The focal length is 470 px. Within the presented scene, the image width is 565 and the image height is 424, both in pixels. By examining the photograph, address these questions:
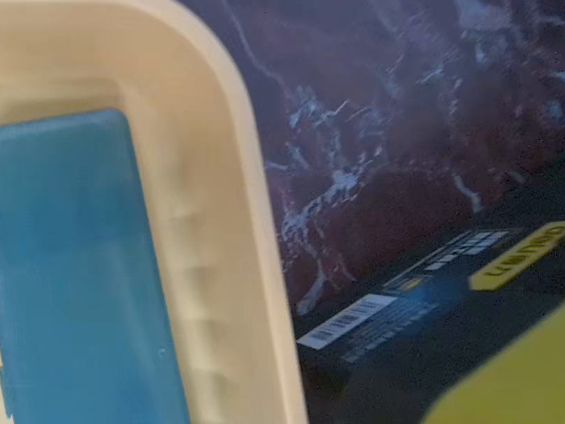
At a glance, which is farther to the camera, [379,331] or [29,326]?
[379,331]

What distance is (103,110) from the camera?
183mm

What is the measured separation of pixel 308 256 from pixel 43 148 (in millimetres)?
143

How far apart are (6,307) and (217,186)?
9.1 centimetres

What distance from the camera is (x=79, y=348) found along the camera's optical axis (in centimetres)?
17.1

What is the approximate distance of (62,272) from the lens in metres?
0.17

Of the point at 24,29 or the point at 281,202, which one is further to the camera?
the point at 281,202

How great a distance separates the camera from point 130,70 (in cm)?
18.5

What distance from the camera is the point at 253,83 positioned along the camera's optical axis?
24.9 centimetres

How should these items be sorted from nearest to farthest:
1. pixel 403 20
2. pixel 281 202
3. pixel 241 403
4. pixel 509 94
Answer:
pixel 241 403, pixel 281 202, pixel 403 20, pixel 509 94

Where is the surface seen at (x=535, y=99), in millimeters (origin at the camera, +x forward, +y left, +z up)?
(331, -144, 64)

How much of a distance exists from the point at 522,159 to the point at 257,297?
0.22 metres

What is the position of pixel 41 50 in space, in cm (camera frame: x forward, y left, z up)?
(16.0, 9.0, 5.7)

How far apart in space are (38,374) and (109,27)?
12.4cm

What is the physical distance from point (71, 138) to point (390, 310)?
0.14 meters

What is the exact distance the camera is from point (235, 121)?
0.16 meters

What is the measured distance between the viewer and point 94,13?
148 millimetres

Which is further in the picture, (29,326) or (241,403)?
(241,403)

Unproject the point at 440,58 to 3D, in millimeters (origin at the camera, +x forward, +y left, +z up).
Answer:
(303, -85, 83)

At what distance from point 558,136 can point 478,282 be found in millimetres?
180

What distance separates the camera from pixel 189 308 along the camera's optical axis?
21.3 centimetres

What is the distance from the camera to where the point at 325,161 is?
0.868 ft

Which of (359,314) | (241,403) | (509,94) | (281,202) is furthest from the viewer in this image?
(509,94)
